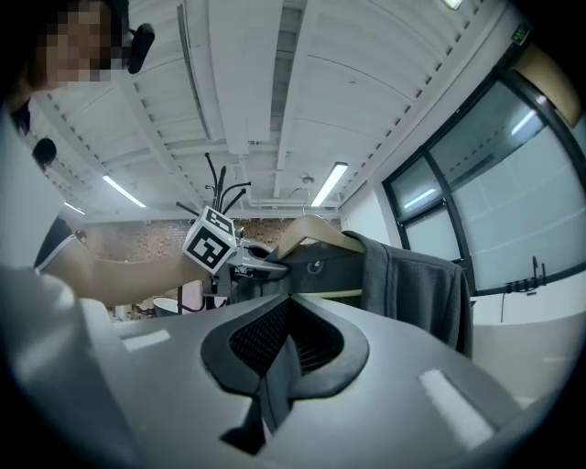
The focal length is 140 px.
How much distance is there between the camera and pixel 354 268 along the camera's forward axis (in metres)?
0.192

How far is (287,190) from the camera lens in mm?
2828

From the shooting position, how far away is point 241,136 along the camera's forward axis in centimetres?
127.9

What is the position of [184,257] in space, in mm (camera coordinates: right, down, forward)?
(-190, 49, 205)

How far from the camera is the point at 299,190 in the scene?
2879mm

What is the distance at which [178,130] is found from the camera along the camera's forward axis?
1268 millimetres

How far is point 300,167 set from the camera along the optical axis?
7.504 ft

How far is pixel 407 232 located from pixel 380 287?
2476mm

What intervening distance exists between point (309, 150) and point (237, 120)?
118.6 centimetres

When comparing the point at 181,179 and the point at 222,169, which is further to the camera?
the point at 181,179

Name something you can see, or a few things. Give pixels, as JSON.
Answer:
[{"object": "garment", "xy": [412, 284]}]

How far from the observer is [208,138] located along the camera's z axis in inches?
49.91

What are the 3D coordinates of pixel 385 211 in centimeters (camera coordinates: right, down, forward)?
(160.2, -32.8, 209.4)

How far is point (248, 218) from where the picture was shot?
3072mm

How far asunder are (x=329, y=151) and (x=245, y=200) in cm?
189.9

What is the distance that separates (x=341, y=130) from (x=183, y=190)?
9.458 ft

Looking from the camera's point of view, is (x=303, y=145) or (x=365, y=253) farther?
(x=303, y=145)

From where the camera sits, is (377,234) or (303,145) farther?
(377,234)
